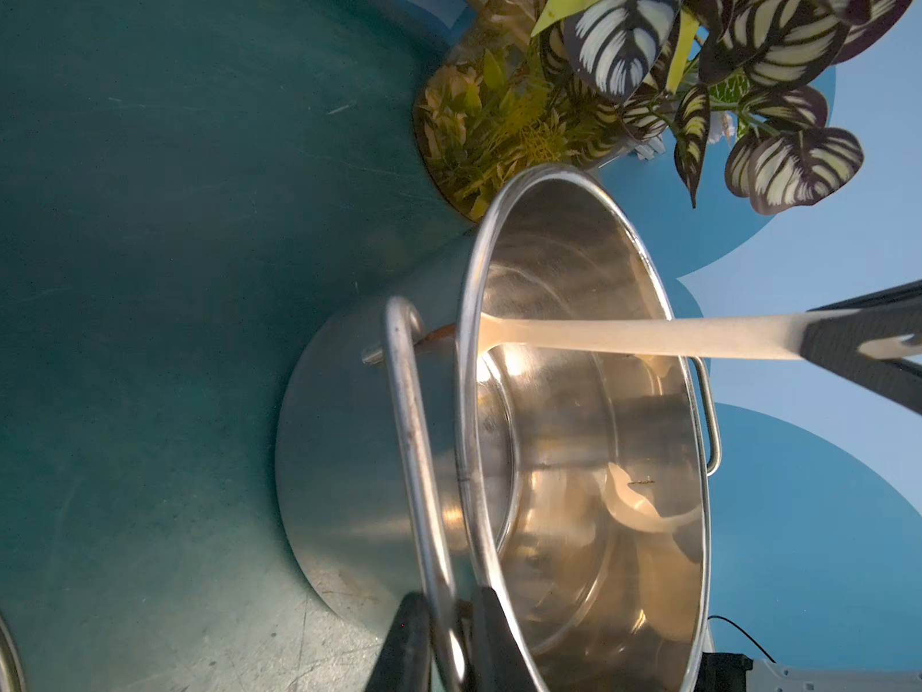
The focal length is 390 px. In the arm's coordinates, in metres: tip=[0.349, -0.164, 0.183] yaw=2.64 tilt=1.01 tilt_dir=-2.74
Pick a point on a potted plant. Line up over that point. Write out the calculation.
Potted plant: pixel (619, 70)
Where the gripper would land: (451, 581)
Error right in the picture ≈ 0.096 m
Error up in the picture ≈ 0.211 m
Picture right, in the arm's axes = (cos(yaw), sin(yaw)) = (cos(2.64), sin(2.64)) = (-0.877, 0.481)
Picture up, in the arm's axes = (-sin(yaw), cos(yaw)) = (-0.481, -0.877)
Move = error right × picture right + error up × picture up = 0.096 × (-0.877, 0.481) + 0.211 × (-0.481, -0.877) = (-0.186, -0.139) m
New position = tip + move = (0.349, -0.164) + (-0.186, -0.139) = (0.163, -0.303) m
Length of the move = √((-0.186)² + (-0.139)²) = 0.232 m
Lined up already (within 0.02 m)? 0.232 ≥ 0.02, so no
